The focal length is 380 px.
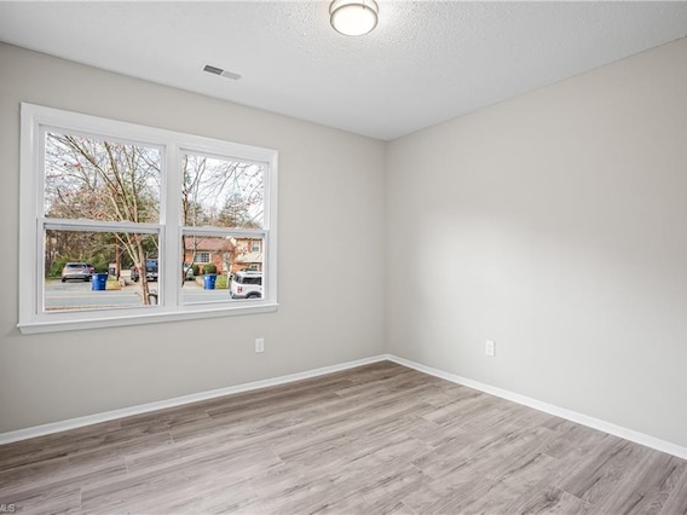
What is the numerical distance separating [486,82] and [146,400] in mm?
3654

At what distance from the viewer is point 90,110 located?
110 inches

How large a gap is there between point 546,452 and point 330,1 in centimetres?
296

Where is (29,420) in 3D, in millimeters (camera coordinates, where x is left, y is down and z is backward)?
(2104, 1091, -2604)

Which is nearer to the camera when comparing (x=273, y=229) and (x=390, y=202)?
(x=273, y=229)

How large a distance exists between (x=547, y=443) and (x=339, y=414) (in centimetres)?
147

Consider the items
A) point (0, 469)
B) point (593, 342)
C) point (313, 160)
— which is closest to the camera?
point (0, 469)

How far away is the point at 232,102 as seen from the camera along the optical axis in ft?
11.3

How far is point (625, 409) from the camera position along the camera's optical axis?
2.56 m

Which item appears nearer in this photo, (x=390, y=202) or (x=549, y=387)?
(x=549, y=387)

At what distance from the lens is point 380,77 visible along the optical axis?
2.94 meters

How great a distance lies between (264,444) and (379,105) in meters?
2.91

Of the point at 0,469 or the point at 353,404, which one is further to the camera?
the point at 353,404

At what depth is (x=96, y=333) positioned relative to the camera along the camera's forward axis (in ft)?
9.28

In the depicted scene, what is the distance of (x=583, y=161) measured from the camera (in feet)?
9.14

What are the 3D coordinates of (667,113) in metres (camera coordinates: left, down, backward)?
(-2.06, -0.92, -2.39)

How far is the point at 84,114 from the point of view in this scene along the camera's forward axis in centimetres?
278

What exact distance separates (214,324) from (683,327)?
340cm

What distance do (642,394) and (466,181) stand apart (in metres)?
2.15

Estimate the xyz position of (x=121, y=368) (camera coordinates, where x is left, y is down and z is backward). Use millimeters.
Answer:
(1676, 837, -2922)

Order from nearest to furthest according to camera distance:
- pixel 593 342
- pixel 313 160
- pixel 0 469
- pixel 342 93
pixel 0 469, pixel 593 342, pixel 342 93, pixel 313 160

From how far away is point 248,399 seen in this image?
330 centimetres

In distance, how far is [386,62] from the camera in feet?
8.86
